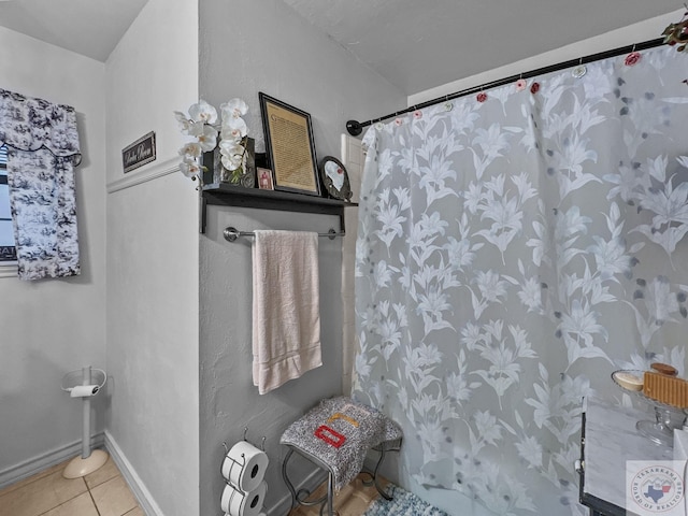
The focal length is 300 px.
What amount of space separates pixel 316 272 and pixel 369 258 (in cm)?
33

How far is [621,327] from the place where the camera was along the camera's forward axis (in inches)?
39.3

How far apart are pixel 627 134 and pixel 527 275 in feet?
1.79

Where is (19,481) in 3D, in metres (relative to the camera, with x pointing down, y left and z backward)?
(1.17, 1.70, -1.58)

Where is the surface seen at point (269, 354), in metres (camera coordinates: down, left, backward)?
(0.39, 0.30, -1.22)

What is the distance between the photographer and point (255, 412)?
1285 millimetres

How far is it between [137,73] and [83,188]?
30.4 inches

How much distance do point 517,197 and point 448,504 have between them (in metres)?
1.44

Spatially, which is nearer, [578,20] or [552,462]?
[552,462]

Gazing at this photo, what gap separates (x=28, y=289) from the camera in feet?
5.23

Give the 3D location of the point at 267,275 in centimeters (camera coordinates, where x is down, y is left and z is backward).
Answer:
(7, 31, -121)

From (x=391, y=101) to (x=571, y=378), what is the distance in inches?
72.0

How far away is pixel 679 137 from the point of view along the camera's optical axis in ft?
2.96

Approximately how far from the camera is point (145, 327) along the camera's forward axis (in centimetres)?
143

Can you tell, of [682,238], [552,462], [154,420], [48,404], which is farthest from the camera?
[48,404]

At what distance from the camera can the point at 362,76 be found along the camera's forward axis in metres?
1.78

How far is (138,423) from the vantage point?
1.50m

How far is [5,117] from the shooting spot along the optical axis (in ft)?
4.78

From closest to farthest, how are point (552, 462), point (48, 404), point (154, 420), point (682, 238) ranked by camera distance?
point (682, 238), point (552, 462), point (154, 420), point (48, 404)

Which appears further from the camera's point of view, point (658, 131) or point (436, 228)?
point (436, 228)

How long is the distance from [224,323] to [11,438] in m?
1.49

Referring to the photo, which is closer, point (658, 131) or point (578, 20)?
point (658, 131)

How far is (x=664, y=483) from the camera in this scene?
25.0 inches
